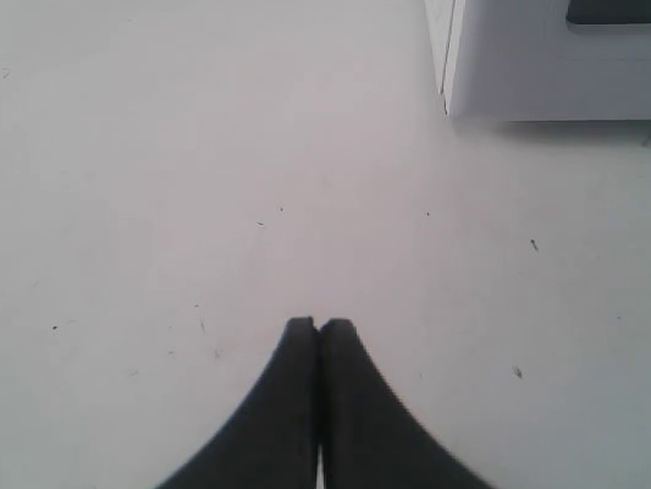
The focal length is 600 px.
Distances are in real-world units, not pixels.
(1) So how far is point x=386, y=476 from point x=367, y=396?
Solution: about 1.9 centimeters
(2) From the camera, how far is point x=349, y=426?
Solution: about 8.1 centimeters
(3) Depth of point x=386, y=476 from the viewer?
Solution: about 6.9 centimeters
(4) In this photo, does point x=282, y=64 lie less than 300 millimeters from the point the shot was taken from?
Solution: no
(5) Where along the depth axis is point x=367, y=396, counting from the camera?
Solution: about 8.8 centimeters
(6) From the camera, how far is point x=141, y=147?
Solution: about 37.8 centimeters
